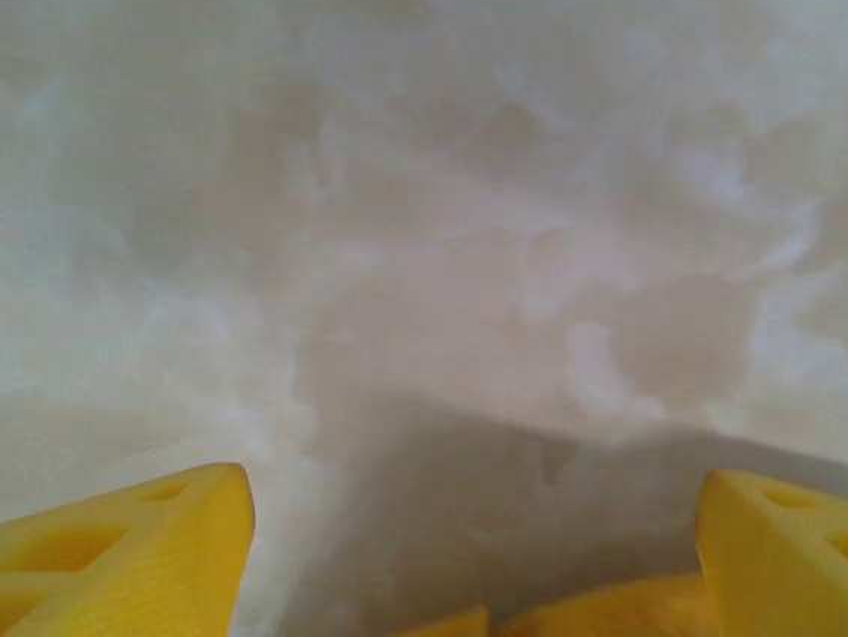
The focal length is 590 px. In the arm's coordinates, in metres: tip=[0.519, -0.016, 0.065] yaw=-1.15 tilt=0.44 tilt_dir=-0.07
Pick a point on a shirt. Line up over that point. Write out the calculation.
Shirt: at (615, 615)
Where the gripper would land: (431, 413)
Offset right in the picture ≈ 0.041 m
Offset up in the picture ≈ -0.046 m
Picture right, in the arm's axes = (cos(yaw), sin(yaw)) = (cos(-1.15), sin(-1.15)) = (0.408, -0.913)
Picture up, in the arm's axes = (-sin(yaw), cos(yaw)) = (0.913, 0.408)
Move = offset right * picture right + offset up * picture up = 0.041 * (0.408, -0.913) + (-0.046) * (0.913, 0.408) = (-0.025, -0.056) m
New position = tip + move = (0.519, -0.016) + (-0.025, -0.056) = (0.494, -0.072) m
Distance to move = sqrt((-0.025)^2 + (-0.056)^2) = 0.061 m
Lined up before the move (within 0.02 m)? 0.061 >= 0.02, so no
